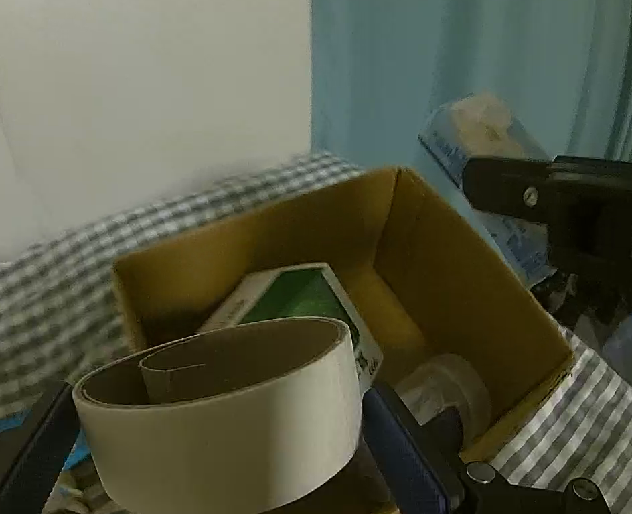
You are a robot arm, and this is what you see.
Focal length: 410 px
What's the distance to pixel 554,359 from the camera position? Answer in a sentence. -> Pixel 554,359 is at a depth of 20.9 centimetres.
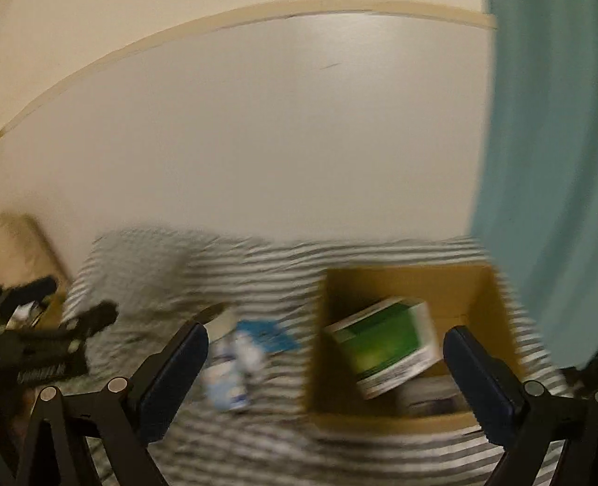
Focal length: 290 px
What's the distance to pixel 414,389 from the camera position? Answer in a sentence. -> Pixel 414,389 is at a depth of 25.5 centimetres.
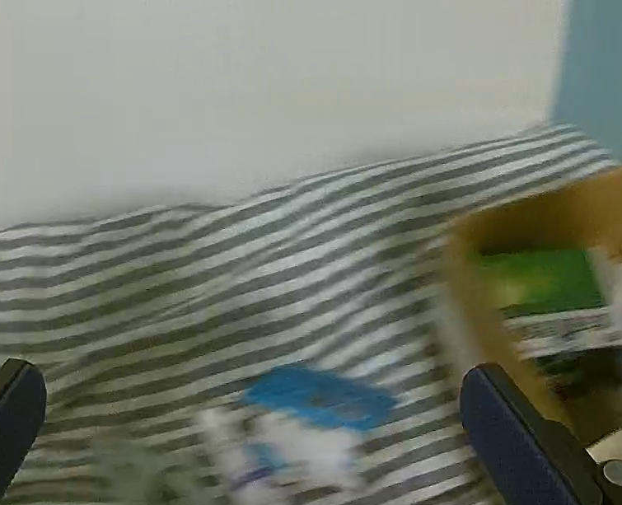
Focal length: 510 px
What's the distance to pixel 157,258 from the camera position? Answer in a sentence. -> Pixel 157,258 is at a depth of 39.2 centimetres.
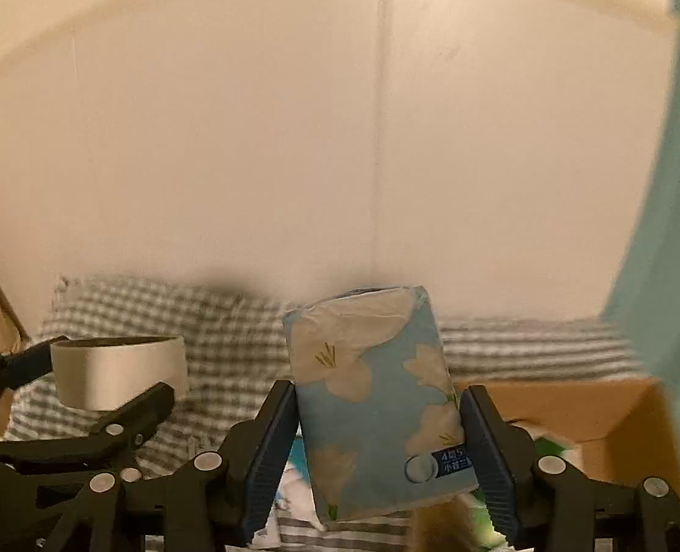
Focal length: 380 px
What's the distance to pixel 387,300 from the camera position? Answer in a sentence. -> Pixel 387,300 is at a depth of 12.0 centimetres.
